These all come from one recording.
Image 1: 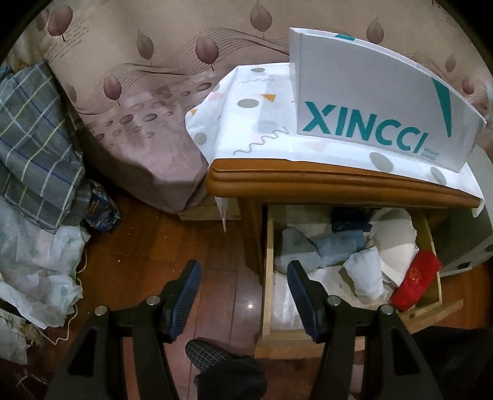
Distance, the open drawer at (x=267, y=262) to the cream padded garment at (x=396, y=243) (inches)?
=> 9.7 in
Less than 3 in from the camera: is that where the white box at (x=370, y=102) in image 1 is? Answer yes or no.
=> no
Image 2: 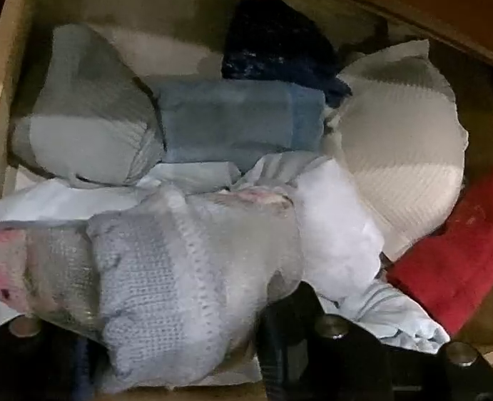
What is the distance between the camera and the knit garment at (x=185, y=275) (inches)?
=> 3.2 in
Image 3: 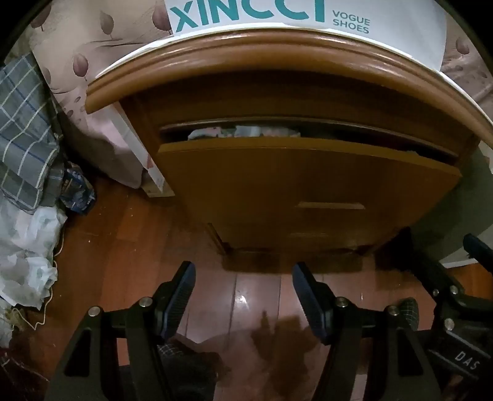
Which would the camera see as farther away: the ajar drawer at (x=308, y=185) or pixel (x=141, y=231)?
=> pixel (x=141, y=231)
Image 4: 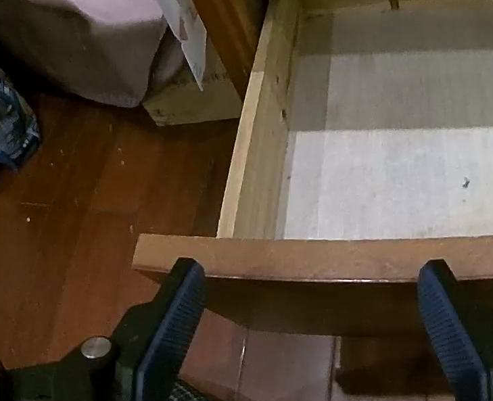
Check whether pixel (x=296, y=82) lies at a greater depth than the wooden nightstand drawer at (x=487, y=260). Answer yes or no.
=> yes
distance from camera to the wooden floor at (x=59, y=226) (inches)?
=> 28.8 in
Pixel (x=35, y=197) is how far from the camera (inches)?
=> 31.3 in
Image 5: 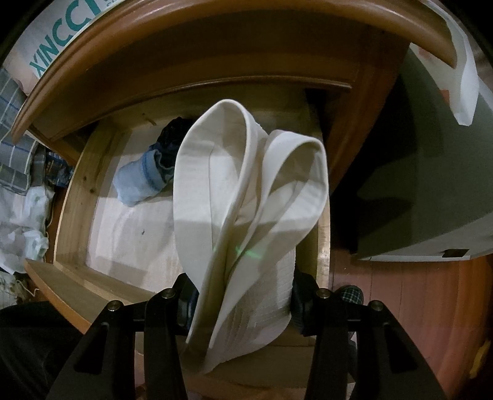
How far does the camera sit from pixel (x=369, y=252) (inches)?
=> 11.2 in
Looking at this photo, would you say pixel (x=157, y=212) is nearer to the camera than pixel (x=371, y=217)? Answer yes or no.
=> yes
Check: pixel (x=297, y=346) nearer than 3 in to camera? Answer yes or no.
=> no
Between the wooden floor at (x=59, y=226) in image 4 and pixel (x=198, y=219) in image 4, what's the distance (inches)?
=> 11.7 in
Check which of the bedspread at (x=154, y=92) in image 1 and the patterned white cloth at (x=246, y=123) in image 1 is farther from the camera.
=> the bedspread
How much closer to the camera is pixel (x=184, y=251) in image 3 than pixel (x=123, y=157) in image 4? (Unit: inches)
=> 9.2 in
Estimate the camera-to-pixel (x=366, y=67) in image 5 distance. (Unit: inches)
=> 2.9 in
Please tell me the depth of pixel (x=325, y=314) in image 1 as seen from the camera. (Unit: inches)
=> 2.7 in
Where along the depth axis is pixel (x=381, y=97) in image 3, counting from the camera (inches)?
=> 4.5 in
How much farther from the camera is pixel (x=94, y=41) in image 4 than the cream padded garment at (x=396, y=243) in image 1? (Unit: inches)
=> 13.0 in
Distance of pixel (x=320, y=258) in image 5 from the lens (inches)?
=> 5.1 in
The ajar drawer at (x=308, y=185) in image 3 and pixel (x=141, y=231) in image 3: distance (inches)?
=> 22.4 in
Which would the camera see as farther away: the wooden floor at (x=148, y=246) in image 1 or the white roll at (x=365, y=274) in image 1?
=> the wooden floor
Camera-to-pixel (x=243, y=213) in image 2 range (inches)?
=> 4.0 in
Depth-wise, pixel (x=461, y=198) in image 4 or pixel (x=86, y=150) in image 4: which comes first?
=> pixel (x=461, y=198) in image 4
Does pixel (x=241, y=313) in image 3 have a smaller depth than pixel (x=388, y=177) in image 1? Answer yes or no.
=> no
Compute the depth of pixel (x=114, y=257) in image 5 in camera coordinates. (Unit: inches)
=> 9.0 in
